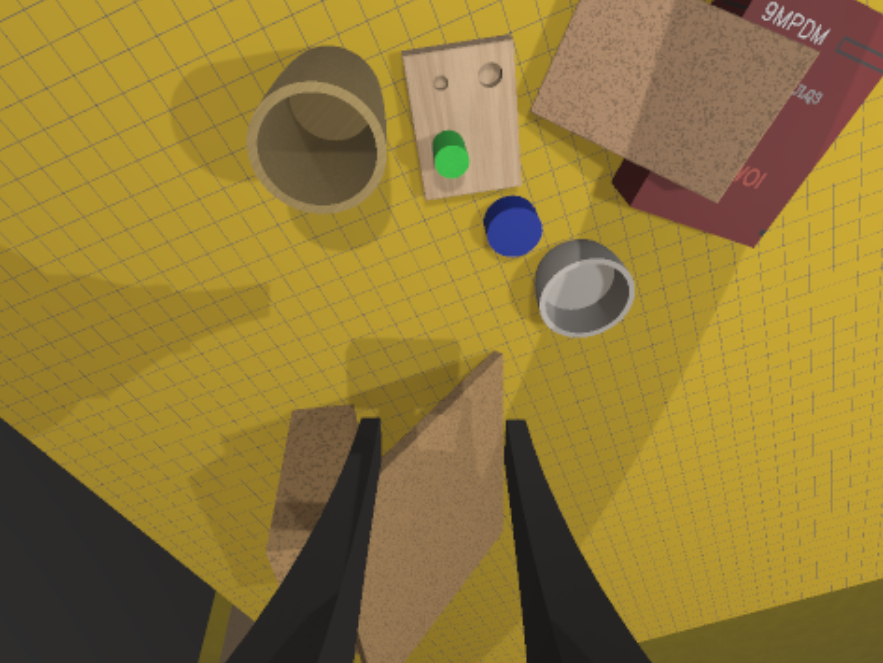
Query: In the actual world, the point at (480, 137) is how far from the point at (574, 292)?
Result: about 10 cm
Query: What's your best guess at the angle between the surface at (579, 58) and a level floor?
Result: about 28 deg
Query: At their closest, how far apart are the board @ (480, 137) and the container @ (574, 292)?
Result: about 4 cm
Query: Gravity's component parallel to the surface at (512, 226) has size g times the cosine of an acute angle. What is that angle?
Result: about 90 deg
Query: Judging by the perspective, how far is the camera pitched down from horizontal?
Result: about 51 deg
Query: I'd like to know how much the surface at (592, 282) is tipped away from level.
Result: about 0 deg
